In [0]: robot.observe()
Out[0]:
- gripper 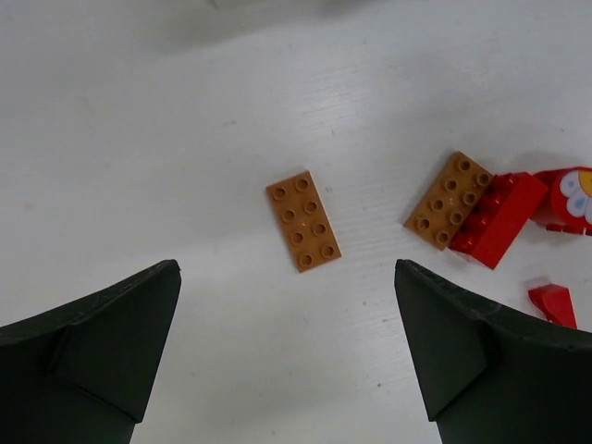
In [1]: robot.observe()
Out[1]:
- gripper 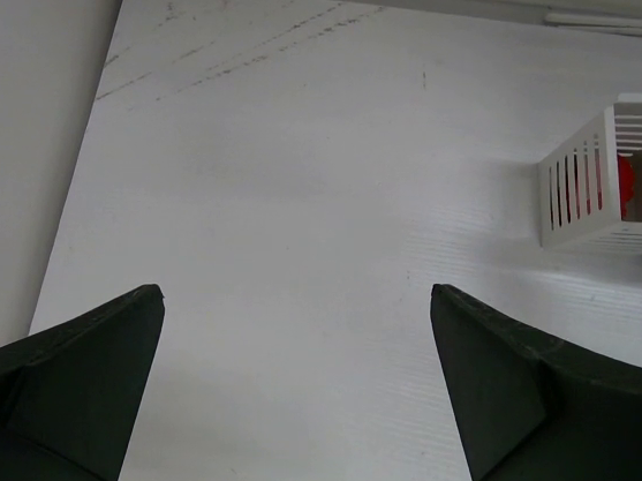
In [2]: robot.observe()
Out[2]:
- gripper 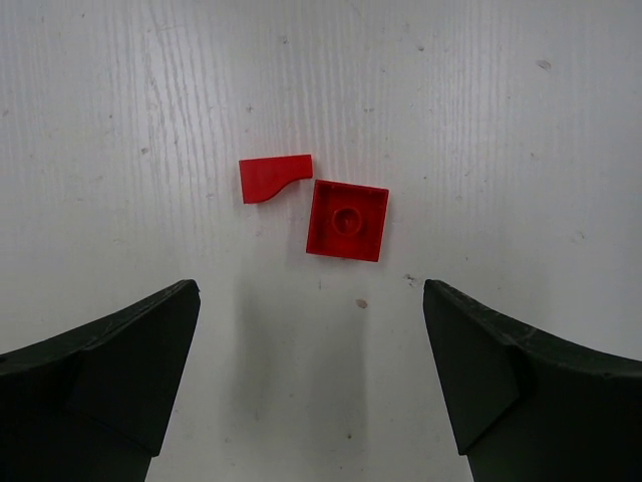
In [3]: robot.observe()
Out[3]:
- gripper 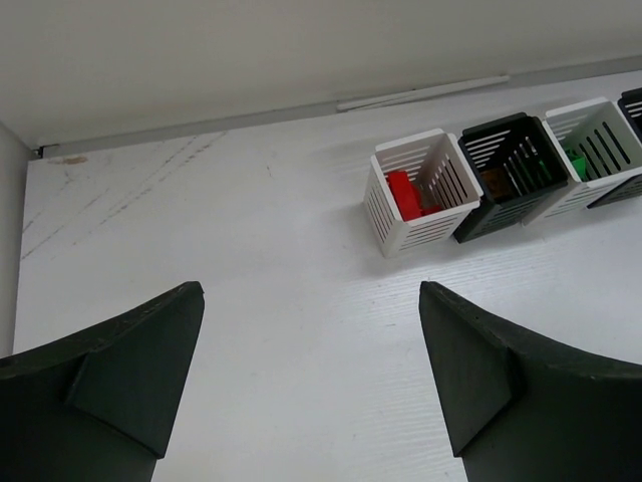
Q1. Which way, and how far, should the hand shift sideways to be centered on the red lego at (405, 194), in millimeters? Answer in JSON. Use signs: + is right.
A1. {"right_mm": 89}

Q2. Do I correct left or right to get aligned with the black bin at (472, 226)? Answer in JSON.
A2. {"answer": "right"}

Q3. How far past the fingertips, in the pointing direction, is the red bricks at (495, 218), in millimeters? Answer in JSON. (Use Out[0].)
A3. {"answer_mm": 66}

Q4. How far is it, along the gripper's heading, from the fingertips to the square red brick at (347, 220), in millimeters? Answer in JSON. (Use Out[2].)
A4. {"answer_mm": 33}

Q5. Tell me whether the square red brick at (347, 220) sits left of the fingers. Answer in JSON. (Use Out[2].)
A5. {"answer": false}

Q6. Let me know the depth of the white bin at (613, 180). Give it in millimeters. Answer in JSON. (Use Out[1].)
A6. {"answer_mm": 261}

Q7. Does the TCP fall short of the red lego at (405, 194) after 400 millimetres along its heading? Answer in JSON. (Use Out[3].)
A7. {"answer": false}

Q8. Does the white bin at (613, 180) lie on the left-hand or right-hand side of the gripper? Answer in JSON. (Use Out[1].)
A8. {"answer": "right"}

